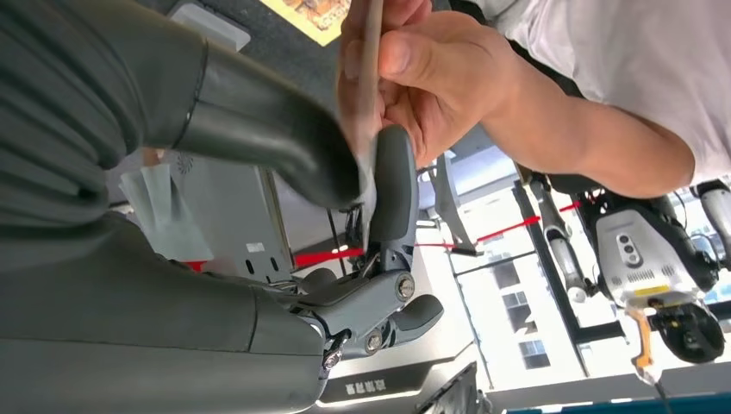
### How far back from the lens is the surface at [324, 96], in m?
2.083 m from the camera.

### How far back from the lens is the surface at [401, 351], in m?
5.119 m from the camera.

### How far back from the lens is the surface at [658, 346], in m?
1.418 m from the camera.

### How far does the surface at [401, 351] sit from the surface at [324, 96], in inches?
Roughly 159.5 in.

